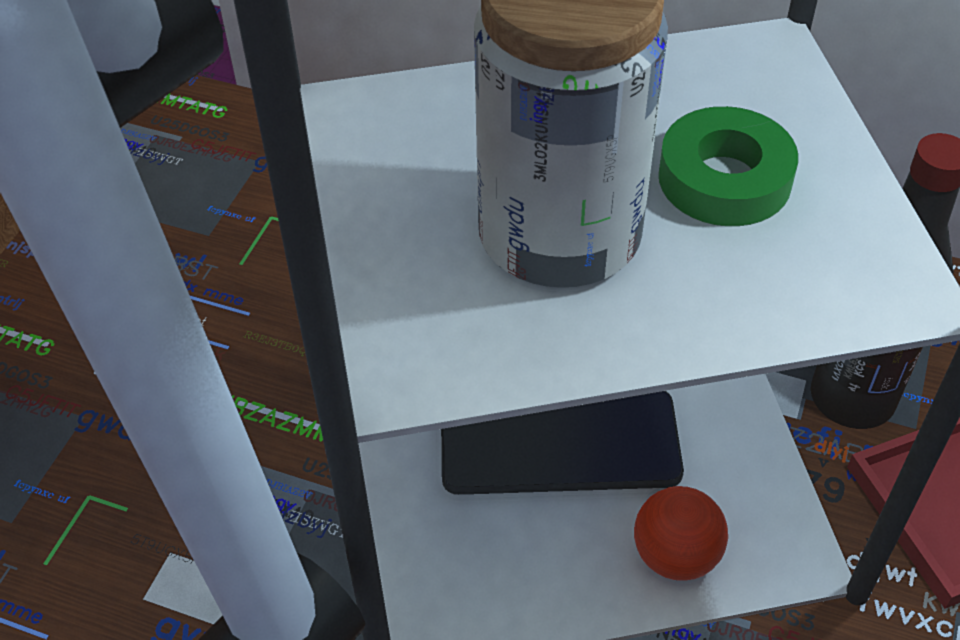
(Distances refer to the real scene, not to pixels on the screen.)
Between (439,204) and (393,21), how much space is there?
59.1 cm

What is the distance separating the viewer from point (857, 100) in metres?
1.047

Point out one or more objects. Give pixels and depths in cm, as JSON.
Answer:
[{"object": "phone", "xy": [567, 449], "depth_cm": 82.5}]

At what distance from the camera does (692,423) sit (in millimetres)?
846

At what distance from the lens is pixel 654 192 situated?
624 mm

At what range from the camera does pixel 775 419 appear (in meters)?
0.848

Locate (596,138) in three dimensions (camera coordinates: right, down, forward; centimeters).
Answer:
(4.8, -7.5, 50.6)

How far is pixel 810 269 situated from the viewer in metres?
0.589

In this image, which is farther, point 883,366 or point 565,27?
point 883,366

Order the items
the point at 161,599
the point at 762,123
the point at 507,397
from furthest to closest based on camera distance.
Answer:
the point at 161,599
the point at 762,123
the point at 507,397

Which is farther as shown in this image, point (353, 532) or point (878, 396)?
point (878, 396)

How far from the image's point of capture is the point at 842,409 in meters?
0.838

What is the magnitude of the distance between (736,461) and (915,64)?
15.51 inches

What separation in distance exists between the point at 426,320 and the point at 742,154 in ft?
0.626

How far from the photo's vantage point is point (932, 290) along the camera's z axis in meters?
0.580

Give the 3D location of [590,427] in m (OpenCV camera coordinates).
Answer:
(0.075, 0.073, 0.836)

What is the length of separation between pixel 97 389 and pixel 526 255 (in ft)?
1.434

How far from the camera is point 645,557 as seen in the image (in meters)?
0.750
